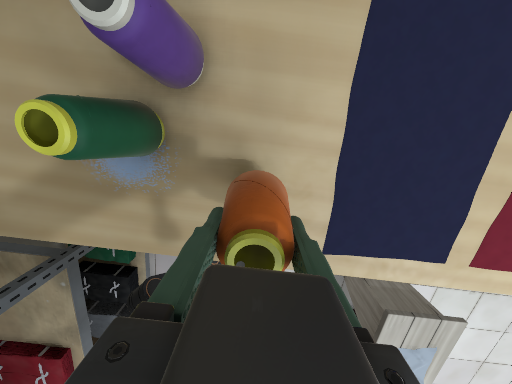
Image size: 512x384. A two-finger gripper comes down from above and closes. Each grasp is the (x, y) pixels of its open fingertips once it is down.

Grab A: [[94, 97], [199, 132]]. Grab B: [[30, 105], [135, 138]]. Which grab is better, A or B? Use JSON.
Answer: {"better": "B", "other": "finger_hits_object"}

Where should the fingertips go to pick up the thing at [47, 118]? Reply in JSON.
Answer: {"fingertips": [[79, 79], [100, 171]]}

